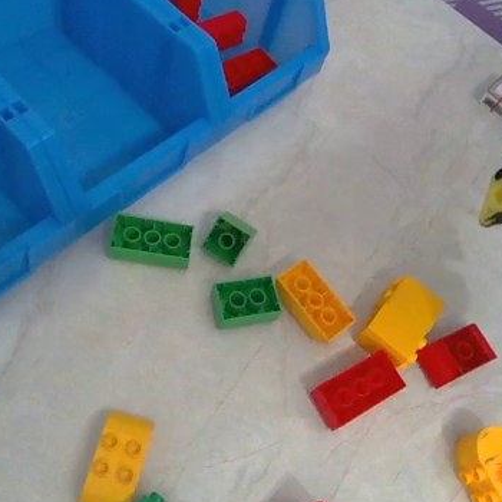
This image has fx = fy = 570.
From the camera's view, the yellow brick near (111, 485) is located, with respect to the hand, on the left.
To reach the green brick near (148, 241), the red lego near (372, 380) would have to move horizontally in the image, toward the left.
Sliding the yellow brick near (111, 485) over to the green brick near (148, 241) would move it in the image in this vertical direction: up.
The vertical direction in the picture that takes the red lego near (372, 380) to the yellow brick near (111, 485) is down.
